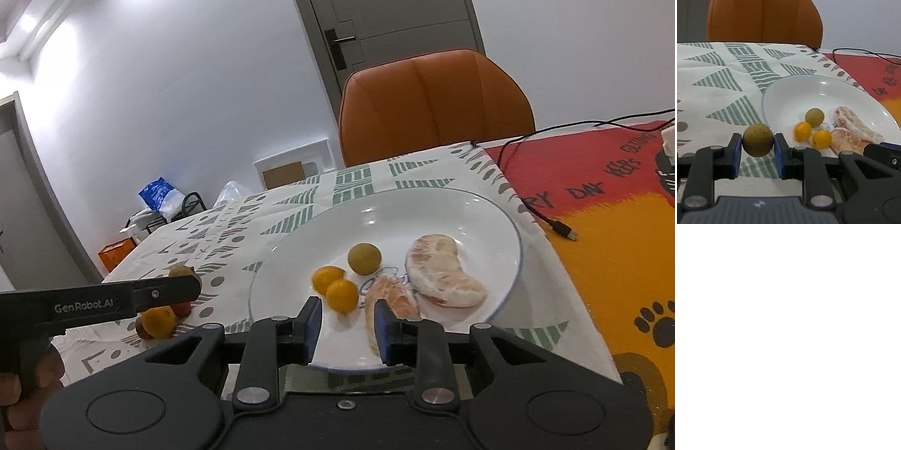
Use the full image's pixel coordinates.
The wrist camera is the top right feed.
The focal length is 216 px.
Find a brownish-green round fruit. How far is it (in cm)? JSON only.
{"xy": [757, 140], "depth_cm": 14.1}
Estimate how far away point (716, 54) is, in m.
0.435
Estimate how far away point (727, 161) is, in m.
0.098
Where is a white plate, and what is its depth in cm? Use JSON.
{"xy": [784, 94], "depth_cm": 31.2}
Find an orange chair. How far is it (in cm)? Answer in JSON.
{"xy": [764, 10], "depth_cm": 78.6}
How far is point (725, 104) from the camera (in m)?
0.307
